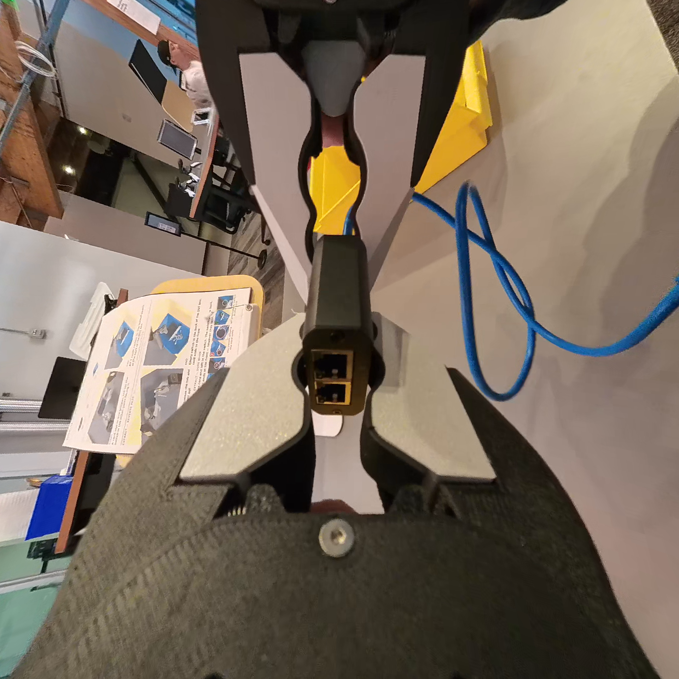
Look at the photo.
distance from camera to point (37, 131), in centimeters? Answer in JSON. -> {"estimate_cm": 436.4}
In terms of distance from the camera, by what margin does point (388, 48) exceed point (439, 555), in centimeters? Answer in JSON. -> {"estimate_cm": 5.9}
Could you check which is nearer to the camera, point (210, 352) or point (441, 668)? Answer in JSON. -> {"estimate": "point (441, 668)"}
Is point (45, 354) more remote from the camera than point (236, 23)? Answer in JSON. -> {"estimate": true}
